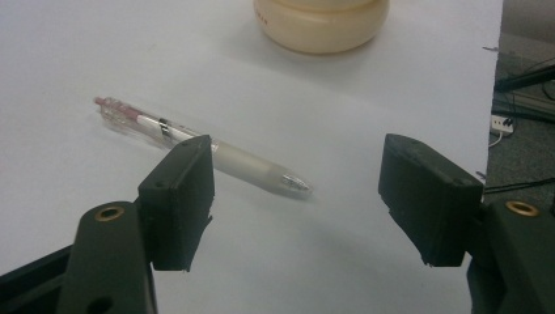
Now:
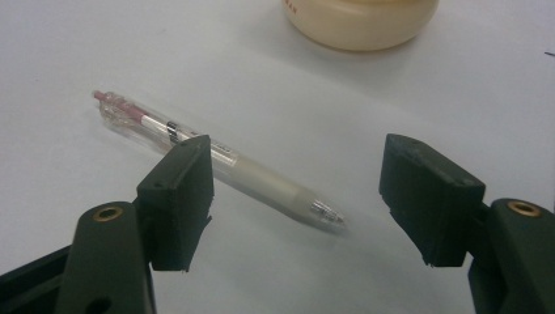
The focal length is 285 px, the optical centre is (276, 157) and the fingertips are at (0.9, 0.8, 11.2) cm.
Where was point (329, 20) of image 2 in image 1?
[295, 28]
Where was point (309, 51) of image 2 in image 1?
[281, 56]
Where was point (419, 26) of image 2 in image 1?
[374, 29]
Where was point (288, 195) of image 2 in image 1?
[261, 171]
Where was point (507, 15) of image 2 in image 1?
[451, 17]
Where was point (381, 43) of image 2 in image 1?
[342, 46]
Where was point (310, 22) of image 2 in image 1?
[281, 32]
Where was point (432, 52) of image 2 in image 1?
[388, 51]
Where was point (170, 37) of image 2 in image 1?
[160, 50]
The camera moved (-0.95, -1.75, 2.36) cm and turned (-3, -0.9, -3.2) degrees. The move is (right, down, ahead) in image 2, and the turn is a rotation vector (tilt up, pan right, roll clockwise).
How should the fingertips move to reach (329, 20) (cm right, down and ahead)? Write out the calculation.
Match in image 1: (295, 28)
Lens distortion: small
Corrected for the turn = (295, 28) rotated by (3, 0.9, 3.2) degrees = (308, 11)
Parallax in x = 308 − 329 = -21 px
Pixels from centre = 308 − 276 = 32 px
Depth = (focal length × move right − pixels from centre × move ahead) ÷ parallax = (285 × (-0.95) − 32 × 2.36) ÷ (-21) = (-270.75 − 75.52) ÷ (-21) = -346.27 ÷ (-21) = 16.5 cm
Right of the camera = (x − centre x) × depth ÷ focal length = (329 − 276) × 16.5 ÷ 285 = 3.1 cm
Down from the camera = (y − centre y) × depth ÷ focal length = (20 − 157) × 16.5 ÷ 285 = -7.9 cm
From the fingertips = (right, down, depth) − fingertips = (3.1, -7.9, 16.5) − (0.9, 0.8, 11.2) = (2.2, -8.7, 5.3) cm
Between the fingers? no
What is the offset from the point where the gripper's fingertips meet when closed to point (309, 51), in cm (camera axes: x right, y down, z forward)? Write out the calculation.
Match in image 1: (281, 56)
Lens distortion: small
Corrected for the turn = (281, 56) rotated by (3, 0.9, 3.2) degrees = (292, 39)
Parallax in x = 292 − 309 = -17 px
Pixels from centre = 292 − 276 = 16 px
Depth = (focal length × move right − pixels from centre × move ahead) ÷ parallax = (285 × (-0.95) − 16 × 2.36) ÷ (-17) = (-270.75 − 37.76) ÷ (-17) = -308.51 ÷ (-17) = 18.1 cm
Right of the camera = (x − centre x) × depth ÷ focal length = (309 − 276) × 18.1 ÷ 285 = 2.1 cm
Down from the camera = (y − centre y) × depth ÷ focal length = (51 − 157) × 18.1 ÷ 285 = -6.7 cm
From the fingertips = (right, down, depth) − fingertips = (2.1, -6.7, 18.1) − (0.9, 0.8, 11.2) = (1.2, -7.5, 6.9) cm
Between the fingers? no
